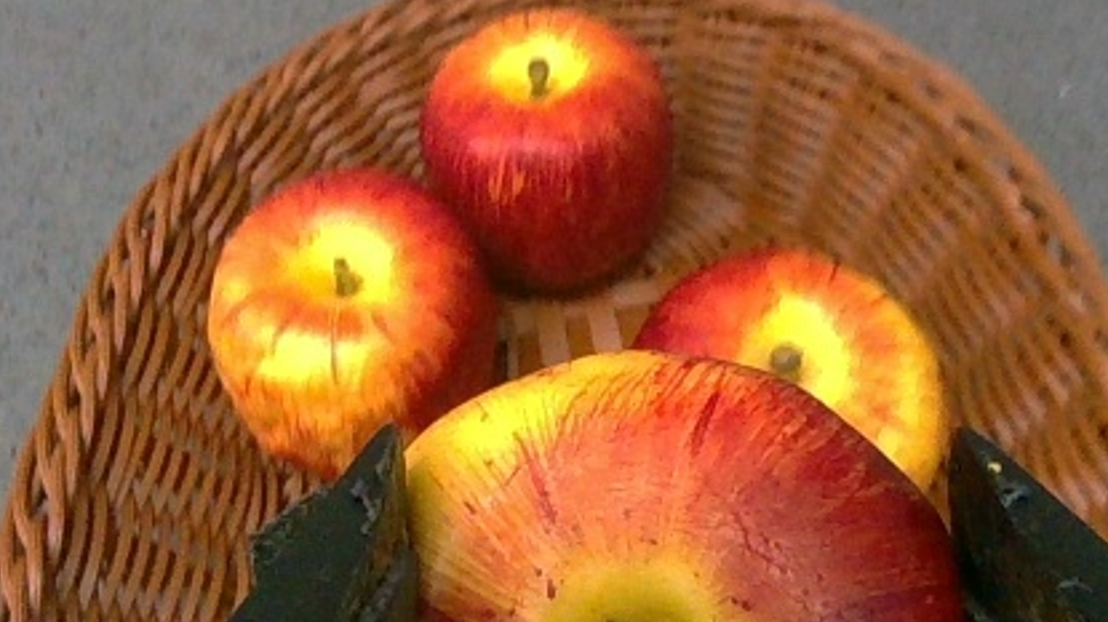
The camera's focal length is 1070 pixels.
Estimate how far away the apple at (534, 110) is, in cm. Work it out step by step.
Physical size ≈ 7.5 cm
Edges: (478, 29), (635, 255)
Size in pixels = √((635 - 478)² + (255 - 29)²) = 275 px
Depth = focal length × physical size / size in pixels = 1070 × 7.5 / 275 = 29.2 cm
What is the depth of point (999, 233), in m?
0.261
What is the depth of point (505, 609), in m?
0.087
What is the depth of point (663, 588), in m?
0.086
